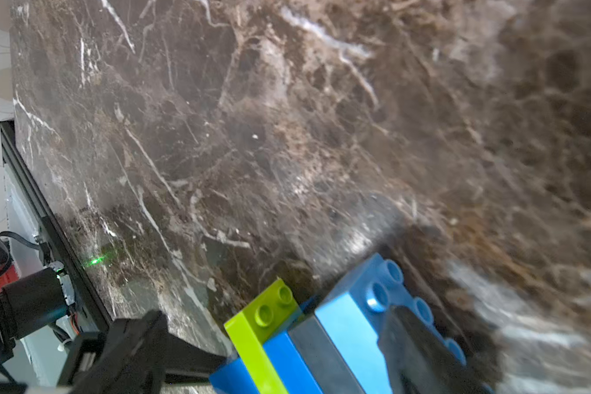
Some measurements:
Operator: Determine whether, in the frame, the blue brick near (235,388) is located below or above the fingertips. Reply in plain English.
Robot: In the frame, the blue brick near (235,388) is below the fingertips.
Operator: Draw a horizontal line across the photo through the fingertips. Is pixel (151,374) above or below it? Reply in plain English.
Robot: In the photo, pixel (151,374) is below the fingertips.
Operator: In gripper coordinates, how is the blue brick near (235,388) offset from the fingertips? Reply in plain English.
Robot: The end effector reaches the blue brick near (235,388) with its fingertips after moving 2.2 cm to the left, 8.1 cm down and 2.4 cm forward.
